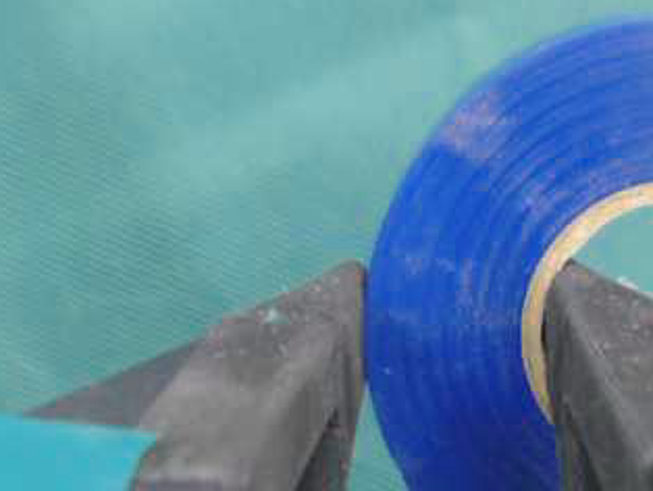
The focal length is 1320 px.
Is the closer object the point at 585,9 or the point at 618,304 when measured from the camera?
the point at 618,304

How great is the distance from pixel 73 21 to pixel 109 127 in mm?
21

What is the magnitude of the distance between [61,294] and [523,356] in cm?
14.1

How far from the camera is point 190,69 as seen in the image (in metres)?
0.254

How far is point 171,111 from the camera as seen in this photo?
0.256 meters

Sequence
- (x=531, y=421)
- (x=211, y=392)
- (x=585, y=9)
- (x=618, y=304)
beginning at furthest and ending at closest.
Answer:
(x=585, y=9), (x=531, y=421), (x=618, y=304), (x=211, y=392)

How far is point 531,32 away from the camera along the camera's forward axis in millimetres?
245

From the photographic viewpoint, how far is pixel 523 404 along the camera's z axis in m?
0.143

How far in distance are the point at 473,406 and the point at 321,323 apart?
28mm

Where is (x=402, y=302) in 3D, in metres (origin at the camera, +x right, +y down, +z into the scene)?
(0.008, 0.006, 0.142)

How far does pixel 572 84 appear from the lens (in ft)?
0.445

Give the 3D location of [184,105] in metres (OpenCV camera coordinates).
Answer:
(-0.027, -0.027, 0.255)

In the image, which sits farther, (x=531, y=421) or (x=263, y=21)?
(x=263, y=21)

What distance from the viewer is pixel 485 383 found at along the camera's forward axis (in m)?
0.143

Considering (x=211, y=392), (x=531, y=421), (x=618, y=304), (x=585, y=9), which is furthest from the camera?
(x=585, y=9)

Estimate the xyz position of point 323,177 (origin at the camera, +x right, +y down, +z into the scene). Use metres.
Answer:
(-0.001, -0.013, 0.254)

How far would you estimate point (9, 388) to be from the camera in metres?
0.266

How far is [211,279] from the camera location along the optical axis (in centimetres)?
25.9

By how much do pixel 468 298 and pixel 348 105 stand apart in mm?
115

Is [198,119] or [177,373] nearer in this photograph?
[177,373]

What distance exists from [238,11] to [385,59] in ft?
0.096

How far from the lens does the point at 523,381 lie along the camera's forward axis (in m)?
0.143

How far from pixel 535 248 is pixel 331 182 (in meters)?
0.117
